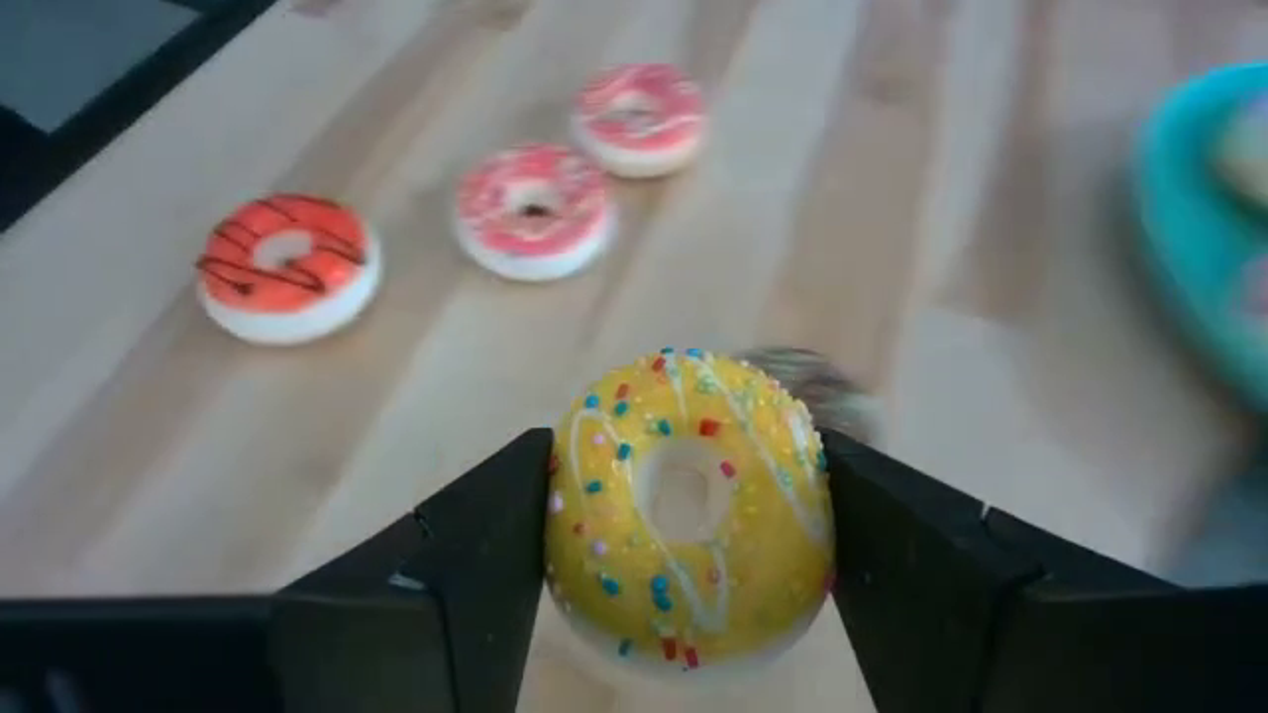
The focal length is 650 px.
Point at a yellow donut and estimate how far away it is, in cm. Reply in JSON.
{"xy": [688, 603], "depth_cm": 8.6}
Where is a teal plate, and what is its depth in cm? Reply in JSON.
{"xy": [1203, 234], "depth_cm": 22.8}
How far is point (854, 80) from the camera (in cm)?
26.8
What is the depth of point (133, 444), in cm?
17.0
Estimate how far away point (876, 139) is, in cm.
25.0
